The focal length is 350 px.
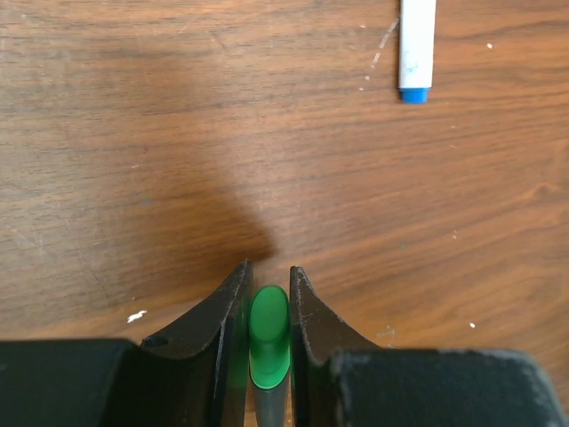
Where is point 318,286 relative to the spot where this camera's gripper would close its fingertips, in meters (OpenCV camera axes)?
(0.023, 0.012, 0.033)

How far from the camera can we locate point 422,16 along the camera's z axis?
14.3 centimetres

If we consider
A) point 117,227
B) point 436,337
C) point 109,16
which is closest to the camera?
point 109,16

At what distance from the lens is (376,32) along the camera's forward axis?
14.5cm

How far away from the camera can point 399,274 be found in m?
0.197

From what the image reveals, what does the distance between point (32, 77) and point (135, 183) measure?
0.152ft

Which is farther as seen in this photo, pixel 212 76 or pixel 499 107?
pixel 499 107

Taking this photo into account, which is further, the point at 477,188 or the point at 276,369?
the point at 477,188

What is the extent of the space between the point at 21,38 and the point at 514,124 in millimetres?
222

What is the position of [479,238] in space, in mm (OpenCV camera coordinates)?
(115, 14, 209)

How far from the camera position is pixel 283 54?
0.136 meters

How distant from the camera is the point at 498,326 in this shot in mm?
246

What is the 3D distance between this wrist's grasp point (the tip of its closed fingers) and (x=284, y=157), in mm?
50

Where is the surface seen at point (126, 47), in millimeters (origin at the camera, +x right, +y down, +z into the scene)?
(-56, -58, 119)

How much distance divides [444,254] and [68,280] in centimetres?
19.2

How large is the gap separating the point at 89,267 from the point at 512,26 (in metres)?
0.222

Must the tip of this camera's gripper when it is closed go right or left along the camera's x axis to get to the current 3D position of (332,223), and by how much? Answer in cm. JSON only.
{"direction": "right", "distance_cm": 2.9}

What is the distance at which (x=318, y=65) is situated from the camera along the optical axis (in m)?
0.142

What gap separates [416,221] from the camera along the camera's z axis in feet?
0.616

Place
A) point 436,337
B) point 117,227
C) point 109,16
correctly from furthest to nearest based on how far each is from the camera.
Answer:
point 436,337 > point 117,227 > point 109,16

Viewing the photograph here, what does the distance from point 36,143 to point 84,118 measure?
1.8 centimetres

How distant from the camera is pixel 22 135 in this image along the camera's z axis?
11.7 cm

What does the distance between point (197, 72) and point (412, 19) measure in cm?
9.1

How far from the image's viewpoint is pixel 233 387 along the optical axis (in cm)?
8.2

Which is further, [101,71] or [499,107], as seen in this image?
[499,107]

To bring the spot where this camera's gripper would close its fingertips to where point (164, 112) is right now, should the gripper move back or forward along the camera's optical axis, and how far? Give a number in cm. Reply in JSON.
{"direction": "back", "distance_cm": 1.9}

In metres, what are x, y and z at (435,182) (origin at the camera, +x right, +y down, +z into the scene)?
(0.077, -0.018, 0.183)
